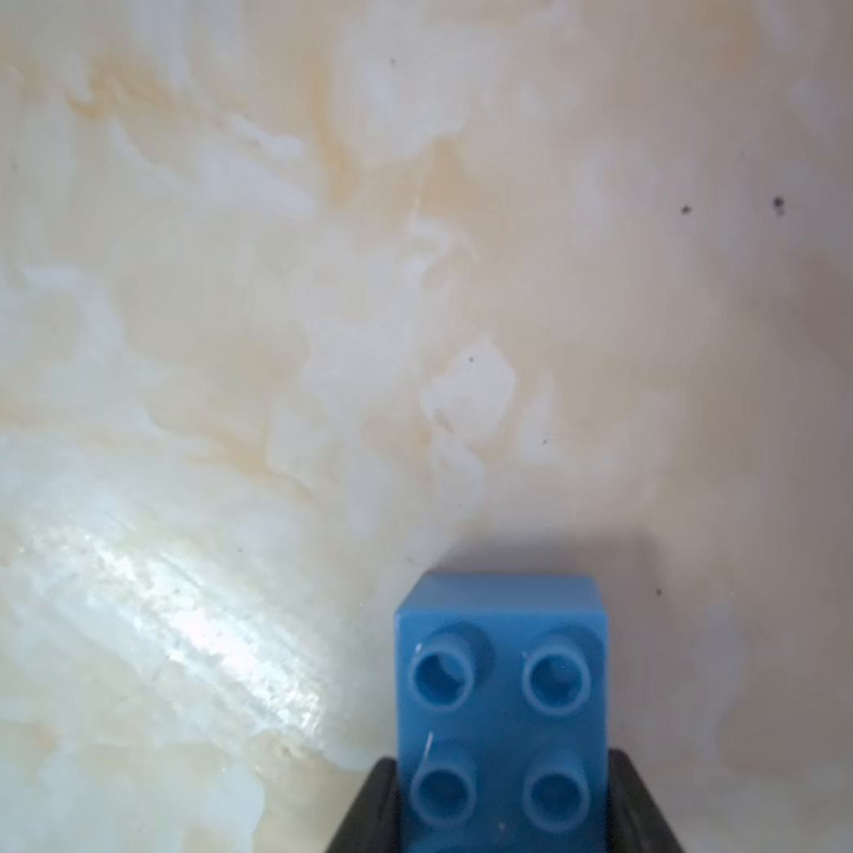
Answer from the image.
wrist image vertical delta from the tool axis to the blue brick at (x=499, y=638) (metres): up 0.031
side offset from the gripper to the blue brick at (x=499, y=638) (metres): left 0.002
